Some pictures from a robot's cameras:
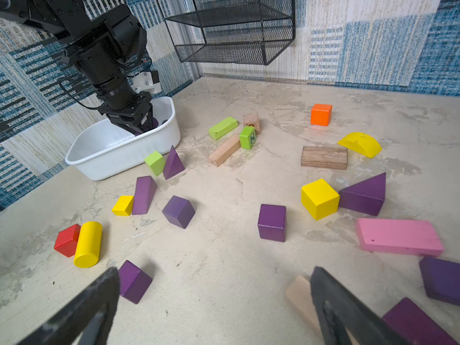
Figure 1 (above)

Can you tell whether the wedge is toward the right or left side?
left
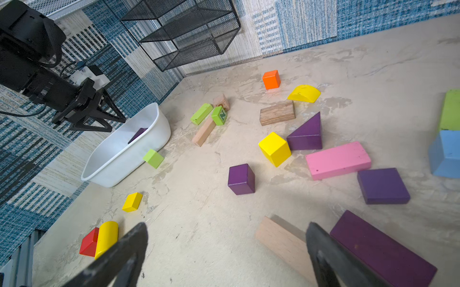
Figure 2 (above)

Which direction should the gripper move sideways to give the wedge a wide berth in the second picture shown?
left
